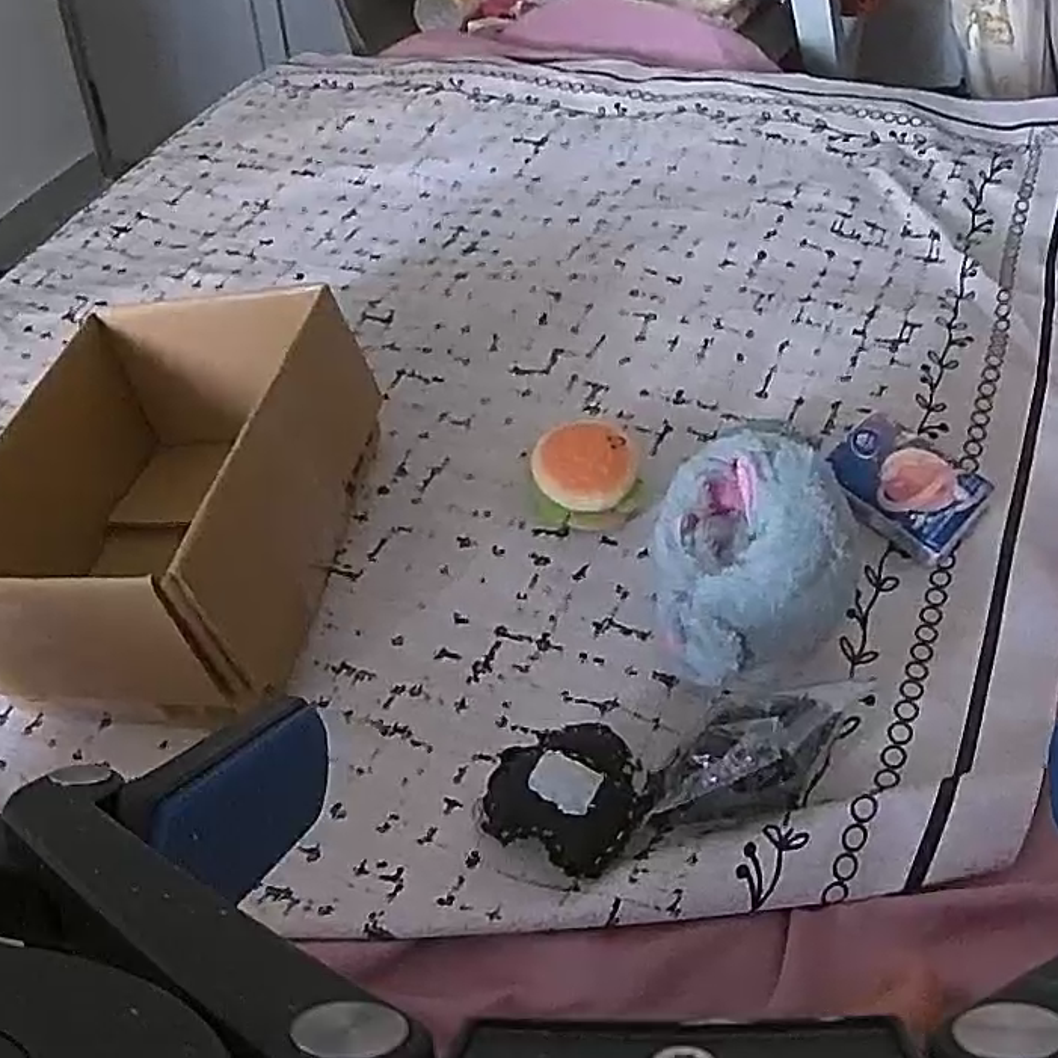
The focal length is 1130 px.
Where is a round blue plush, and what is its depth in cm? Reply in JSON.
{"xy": [750, 551], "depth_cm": 43.8}
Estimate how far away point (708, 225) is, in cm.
72.6
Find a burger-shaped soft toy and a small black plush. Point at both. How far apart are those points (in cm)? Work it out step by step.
Burger-shaped soft toy: pixel (587, 471), depth ≈ 51.2 cm
Small black plush: pixel (565, 800), depth ≈ 39.1 cm
Gap in the image plane ≈ 11.5 cm
Depth gap = 51.2 − 39.1 = 12.1 cm
Straight-line distance = √(gap in the image plane² + depth gap²) = √(11.5² + 12.1²) = 16.7 cm
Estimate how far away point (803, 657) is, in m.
0.469
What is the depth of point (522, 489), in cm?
54.6
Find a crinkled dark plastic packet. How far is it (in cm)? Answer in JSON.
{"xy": [758, 750], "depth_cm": 37.5}
